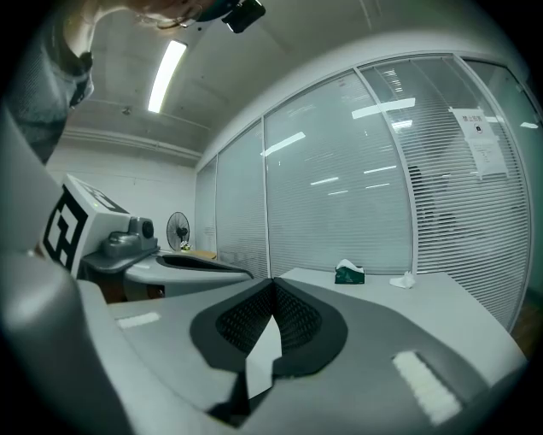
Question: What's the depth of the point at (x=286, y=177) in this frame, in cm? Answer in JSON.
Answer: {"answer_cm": 105.8}

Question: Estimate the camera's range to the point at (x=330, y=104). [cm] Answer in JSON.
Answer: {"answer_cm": 77.8}

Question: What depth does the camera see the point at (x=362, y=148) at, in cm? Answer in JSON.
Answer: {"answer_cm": 66.6}

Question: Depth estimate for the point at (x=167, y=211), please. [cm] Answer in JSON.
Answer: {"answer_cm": 227.6}

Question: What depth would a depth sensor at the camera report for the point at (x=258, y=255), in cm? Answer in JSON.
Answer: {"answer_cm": 125.5}

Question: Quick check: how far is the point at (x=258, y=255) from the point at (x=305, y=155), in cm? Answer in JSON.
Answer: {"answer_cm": 100.7}

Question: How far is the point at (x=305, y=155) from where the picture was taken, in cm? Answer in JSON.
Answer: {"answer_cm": 94.4}

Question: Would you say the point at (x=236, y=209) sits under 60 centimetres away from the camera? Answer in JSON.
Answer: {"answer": false}

